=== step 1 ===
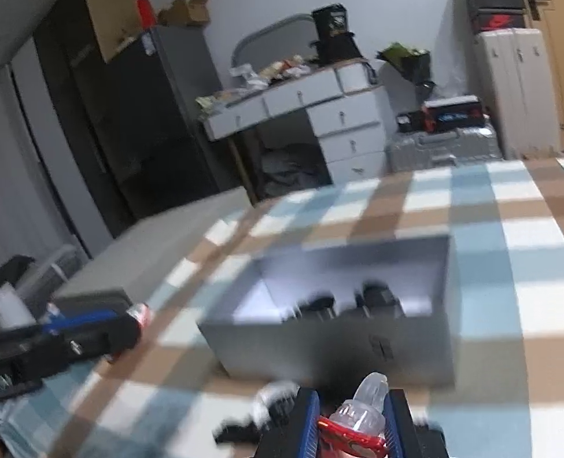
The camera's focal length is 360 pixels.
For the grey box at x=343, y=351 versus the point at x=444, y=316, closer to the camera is the point at x=444, y=316.
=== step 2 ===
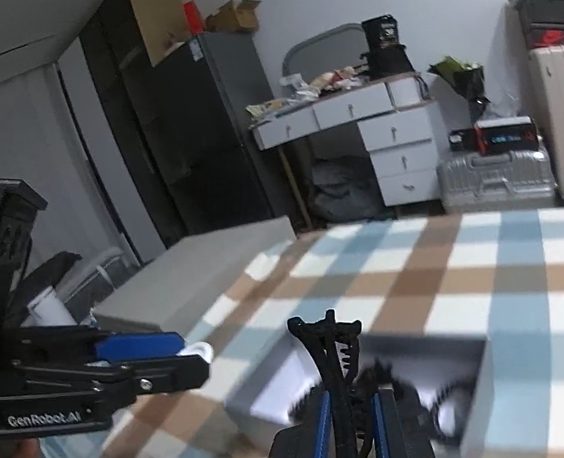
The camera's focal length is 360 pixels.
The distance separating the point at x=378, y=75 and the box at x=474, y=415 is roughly one hundred seventy-two centimetres.
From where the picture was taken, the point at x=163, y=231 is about two hundred ninety-eight centimetres away.
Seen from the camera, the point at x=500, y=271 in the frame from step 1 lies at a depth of twenty-seven centimetres.
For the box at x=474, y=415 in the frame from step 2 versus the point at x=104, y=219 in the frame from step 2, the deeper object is the point at x=104, y=219 in the frame from step 2.
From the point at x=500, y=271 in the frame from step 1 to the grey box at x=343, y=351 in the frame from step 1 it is seventeen centimetres.
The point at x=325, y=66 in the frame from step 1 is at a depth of one hundred sixty-eight centimetres.
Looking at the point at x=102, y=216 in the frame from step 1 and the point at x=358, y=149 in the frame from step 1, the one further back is the point at x=102, y=216 in the frame from step 1.
